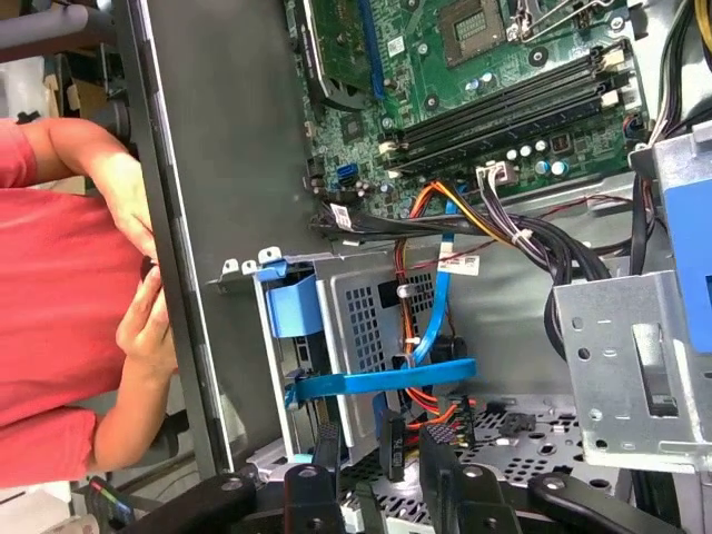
- camera-to-surface at [462, 308] distance: 13.4 inches
- depth excess of the surface at [35, 90] over the surface at [164, 446]: 49.4 inches
- the surface at [327, 258] z-depth: 9.5 inches
